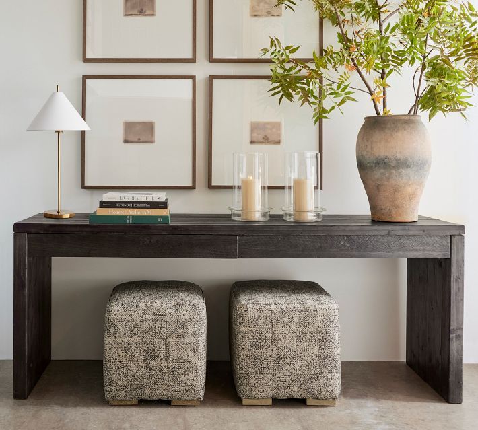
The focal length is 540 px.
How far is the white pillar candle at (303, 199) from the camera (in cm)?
224.8
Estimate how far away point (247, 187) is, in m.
2.332
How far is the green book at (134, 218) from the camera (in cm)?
215.8
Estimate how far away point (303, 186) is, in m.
2.324
